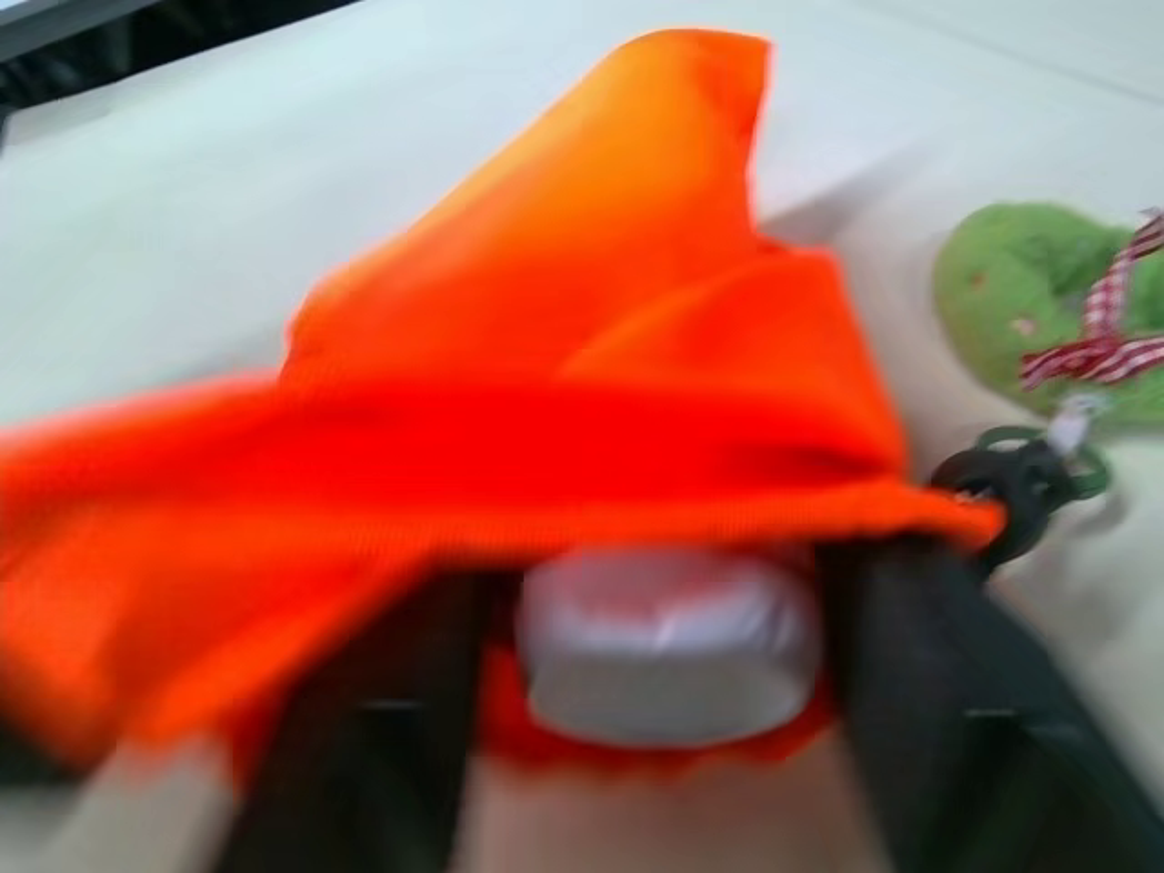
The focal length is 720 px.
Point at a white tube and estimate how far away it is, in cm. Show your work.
Position in the image: (668, 641)
Edges: (517, 649), (821, 649)
Apparent size = 821 − 517 = 304 px
Actual size ≈ 3.2 cm
Depth = focal length × actual size ÷ apparent size = 720 × 3.2 ÷ 304 = 7.6 cm
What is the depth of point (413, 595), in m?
0.073
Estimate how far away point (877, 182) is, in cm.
20.9
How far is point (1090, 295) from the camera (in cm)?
15.8
